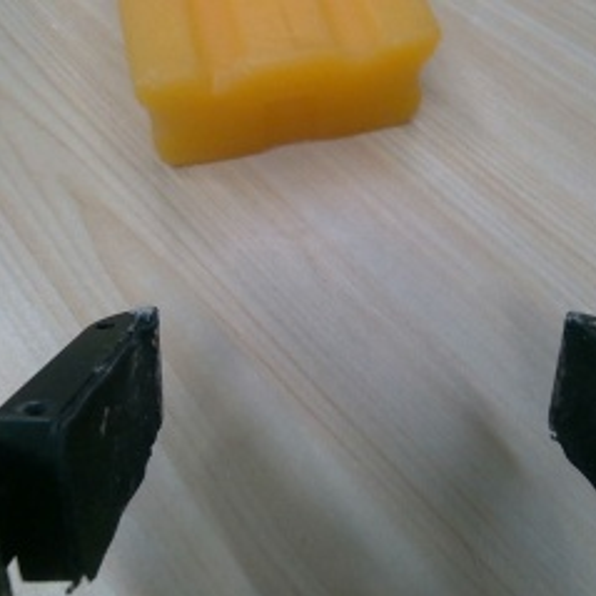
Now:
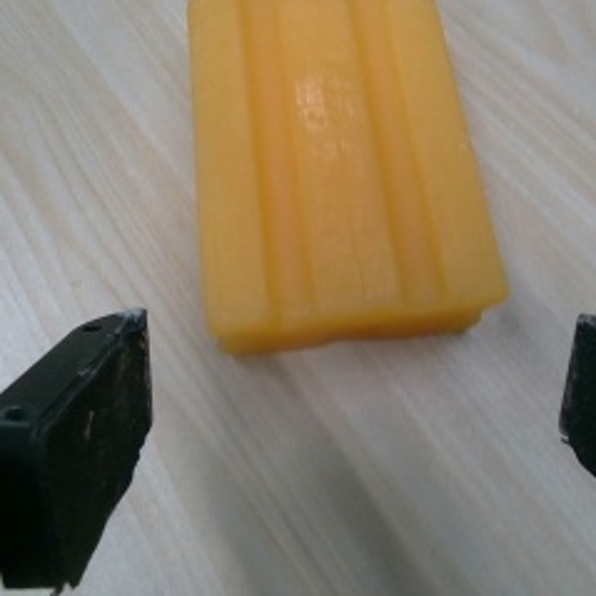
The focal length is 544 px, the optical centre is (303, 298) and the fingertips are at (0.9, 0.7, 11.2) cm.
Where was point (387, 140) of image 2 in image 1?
out of view
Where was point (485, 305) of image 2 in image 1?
[418, 55]
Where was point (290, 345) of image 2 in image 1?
[231, 134]
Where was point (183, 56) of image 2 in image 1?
out of view
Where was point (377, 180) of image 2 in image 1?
out of view
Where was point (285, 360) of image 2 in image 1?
[230, 169]
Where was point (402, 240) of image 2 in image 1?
out of view
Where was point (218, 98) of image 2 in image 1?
out of view
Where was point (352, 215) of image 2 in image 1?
out of view
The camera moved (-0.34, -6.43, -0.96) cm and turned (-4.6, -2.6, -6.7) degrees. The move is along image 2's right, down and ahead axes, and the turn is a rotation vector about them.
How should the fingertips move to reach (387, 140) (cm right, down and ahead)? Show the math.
Match in image 1: out of view, so can't triangulate
Depth by eye ≈ 13.7 cm
Right of the camera = (x - centre x) × depth / focal length = (387 - 303) × 13.7 / 544 = 2.1 cm
Down from the camera = (y - centre y) × depth / focal length = (140 - 298) × 13.7 / 544 = -4.0 cm
Offset = (right, down, depth) - fingertips = (2.1, -4.0, 13.7) - (0.9, 0.7, 11.2) = (1.2, -4.7, 2.5) cm
Between the fingers? no
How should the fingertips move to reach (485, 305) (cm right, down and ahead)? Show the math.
Match in image 1: (418, 55)
Lens distortion: small
Corrected for the turn = (418, 55) rotated by (4.6, 2.6, 6.7) degrees = (481, 15)
Disparity in y = 15 - 305 = -290 px
Pixels from centre = 15 - 298 = -283 px
Depth = (focal length × move down - pixels from centre × move ahead) / disparity = (544 × (-6.43) - (-283) × (-0.96)) / (-290) = (-3497.92 - 271.68) / (-290) = -3769.6 / (-290) = 13.0 cm
Right of the camera = (x - centre x) × depth / focal length = (485 - 303) × 13.0 / 544 = 4.3 cm
Down from the camera = (y - centre y) × depth / focal length = (305 - 298) × 13.0 / 544 = 0.2 cm
Offset = (right, down, depth) - fingertips = (4.3, 0.2, 13.0) - (0.9, 0.7, 11.2) = (3.4, -0.5, 1.8) cm
Between the fingers? no
